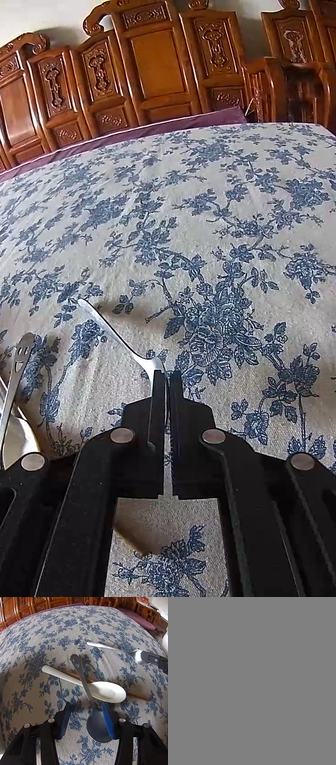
At what distance from the camera does the blue-flowered tablecloth seen at (59, 630) appear? Answer: 22.5 cm.
How much distance separates the camera from the white ceramic soup spoon seen at (101, 690)? Answer: 13.7 cm.
How far is the blue-flowered tablecloth seen at (59, 630) located from the pierced handle seen at (82, 678)? Answer: 19.2 cm.
The point at (44, 666) from the white ceramic soup spoon seen at (101, 690), distance? Answer: 11.6 cm.
What's the camera depth reading for the wooden chopstick seen at (135, 696)? Answer: 13.7 cm.
For this image, determine the depth of the pierced handle seen at (82, 678). Answer: 13.9 cm.
